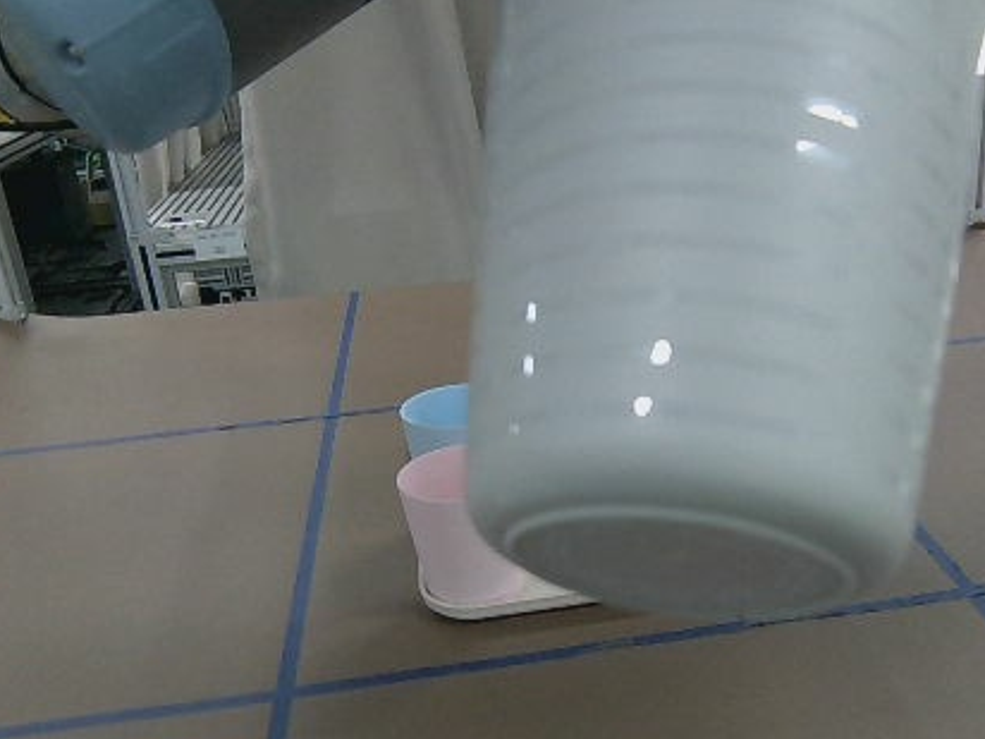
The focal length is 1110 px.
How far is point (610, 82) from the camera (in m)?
0.155
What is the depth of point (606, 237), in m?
0.148
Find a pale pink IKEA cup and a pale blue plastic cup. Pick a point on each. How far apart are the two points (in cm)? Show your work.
Pale pink IKEA cup: pixel (465, 572), depth ≈ 65.2 cm
Pale blue plastic cup: pixel (433, 417), depth ≈ 76.5 cm
Offset across the image ≈ 10.1 cm
Depth offset = 76.5 - 65.2 = 11.3 cm
Straight-line distance = √(offset across the image² + depth offset²) = √(10.1² + 11.3²) = 15.2 cm
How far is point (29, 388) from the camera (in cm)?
107.6
